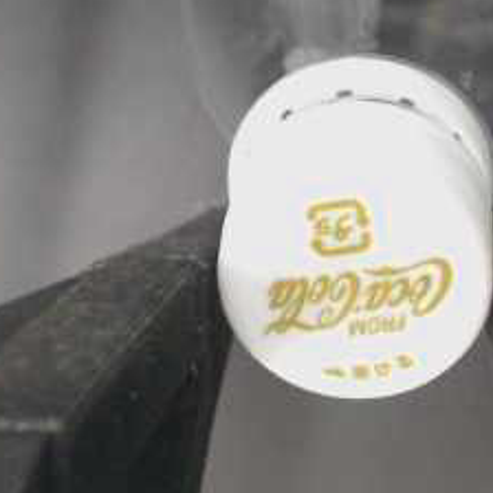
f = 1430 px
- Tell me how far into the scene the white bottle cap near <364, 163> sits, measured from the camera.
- 5.5in
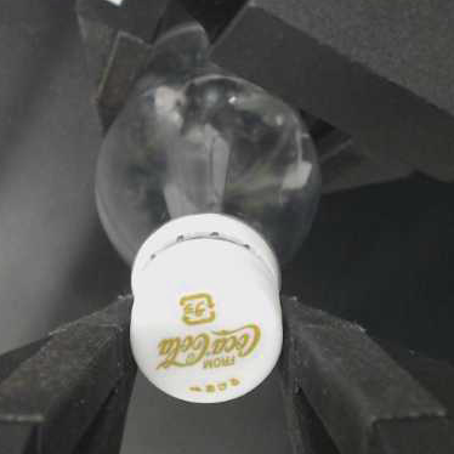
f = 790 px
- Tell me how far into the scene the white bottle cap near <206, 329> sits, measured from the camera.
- 5.6in
